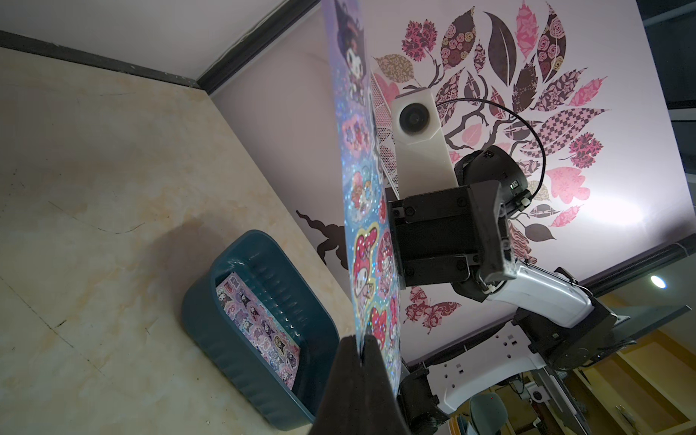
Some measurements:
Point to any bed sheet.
This photo doesn't show any bed sheet.
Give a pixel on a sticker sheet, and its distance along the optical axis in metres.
(364, 243), 0.100 meters
